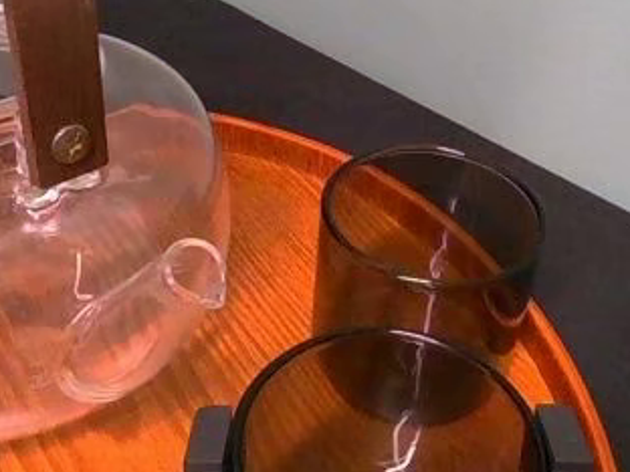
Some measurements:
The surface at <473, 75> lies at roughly 404 millimetres from the camera.
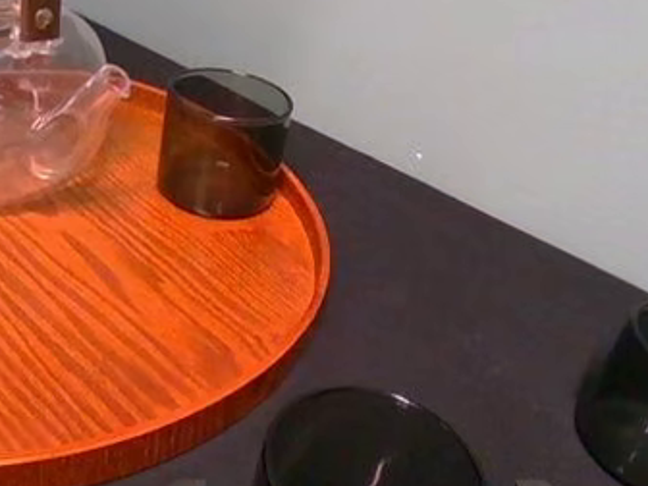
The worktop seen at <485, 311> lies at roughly 411 millimetres from the camera.
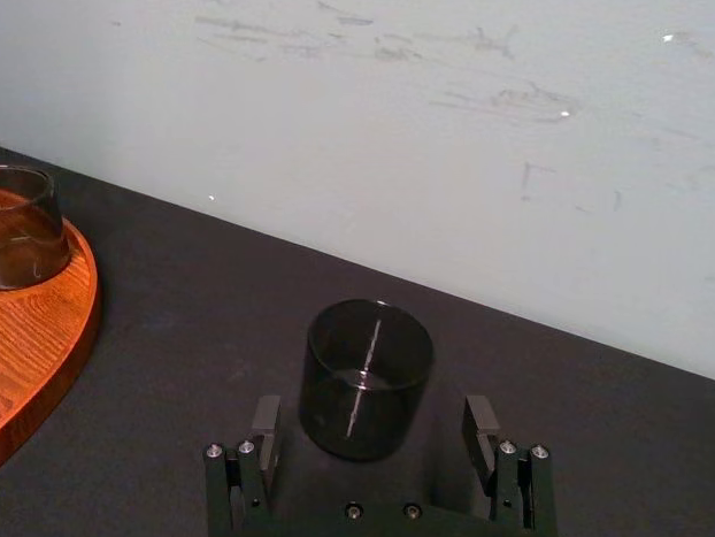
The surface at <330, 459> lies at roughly 245 millimetres from the camera.
